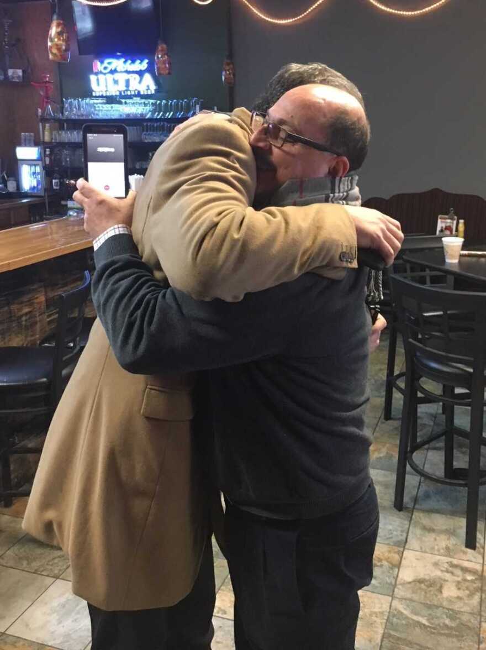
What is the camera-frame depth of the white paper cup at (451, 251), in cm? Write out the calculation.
Edges: (452, 236), (452, 263)
Actual size parallel to the image plane ~ 14.1 cm
Size in the image = 263 - 236 = 27 px
Focal length ~ 600 px
Depth = focal length * actual size / size in the image = 600 * 14.1 / 27 = 313.3 cm
